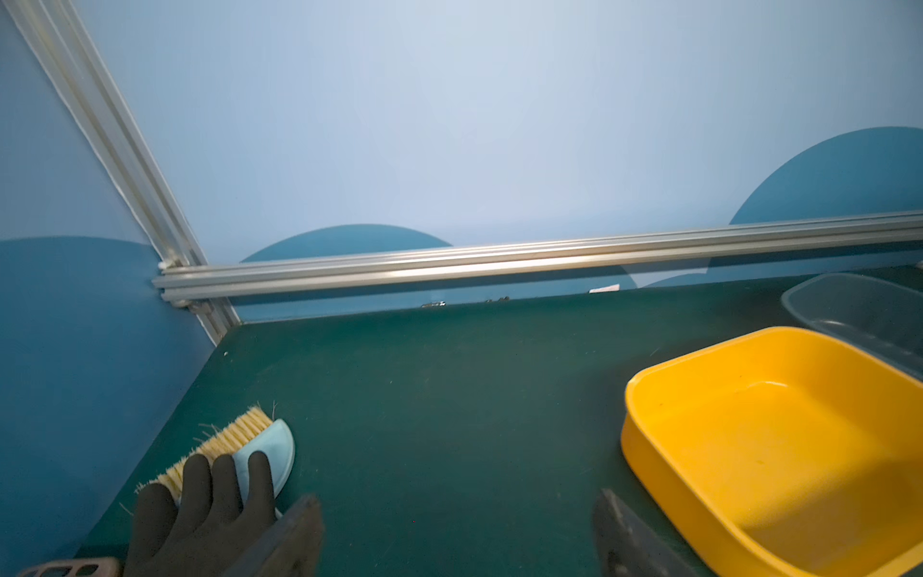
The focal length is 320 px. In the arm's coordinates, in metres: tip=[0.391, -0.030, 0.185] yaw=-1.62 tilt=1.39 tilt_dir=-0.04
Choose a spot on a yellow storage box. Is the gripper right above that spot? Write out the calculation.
Yellow storage box: pixel (774, 429)
Going straight down, the gripper lands: below the image
Error right in the image ≈ 0.285 m
Error up in the image ≈ 0.125 m
Image right, in the arm's axes = (cos(yaw), sin(yaw)) = (cos(-1.62), sin(-1.62)) = (-0.049, -0.999)
Image up, in the arm's axes = (-sin(yaw), cos(yaw)) = (0.999, -0.049)
Move = error right × image right + error up × image up = 0.285 × (-0.049, -0.999) + 0.125 × (0.999, -0.049) = (0.111, -0.291) m
New position = tip + move = (0.391, -0.030) + (0.111, -0.291) = (0.502, -0.321) m
Distance to move = √(0.111² + (-0.291)²) = 0.311 m
Lined up (within 0.02 m)? 0.311 ≥ 0.02, so no
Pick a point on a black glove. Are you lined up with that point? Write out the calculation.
Black glove: pixel (193, 542)
Going straight down, the gripper lands: below the image
Error right in the image ≈ -0.182 m
Error up in the image ≈ 0.037 m
Image right, in the arm's axes = (cos(yaw), sin(yaw)) = (cos(-1.62), sin(-1.62)) = (-0.049, -0.999)
Image up, in the arm's axes = (-sin(yaw), cos(yaw)) = (0.999, -0.049)
Move = error right × image right + error up × image up = -0.182 × (-0.049, -0.999) + 0.037 × (0.999, -0.049) = (0.046, 0.180) m
New position = tip + move = (0.391, -0.030) + (0.046, 0.180) = (0.437, 0.150) m
Distance to move = √(0.046² + 0.180²) = 0.186 m
Lined up (within 0.02 m)? 0.186 ≥ 0.02, so no
